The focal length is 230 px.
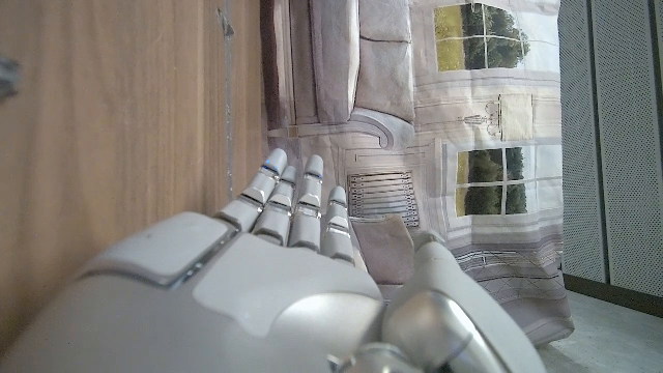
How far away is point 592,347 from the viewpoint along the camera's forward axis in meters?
0.65

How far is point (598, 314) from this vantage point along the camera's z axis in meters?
0.72

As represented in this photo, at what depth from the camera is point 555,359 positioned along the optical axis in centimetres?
62.4
